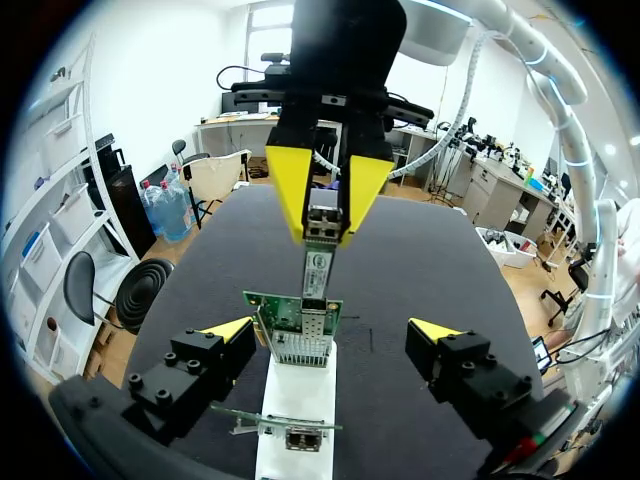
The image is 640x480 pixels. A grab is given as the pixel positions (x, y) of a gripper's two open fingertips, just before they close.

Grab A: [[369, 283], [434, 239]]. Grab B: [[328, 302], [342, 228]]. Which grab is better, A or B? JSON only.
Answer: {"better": "B", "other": "misses"}

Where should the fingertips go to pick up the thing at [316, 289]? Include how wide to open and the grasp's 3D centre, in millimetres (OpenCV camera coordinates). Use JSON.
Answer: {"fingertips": [[264, 278], [366, 235]], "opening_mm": 74, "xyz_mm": [-4, 6, 123]}

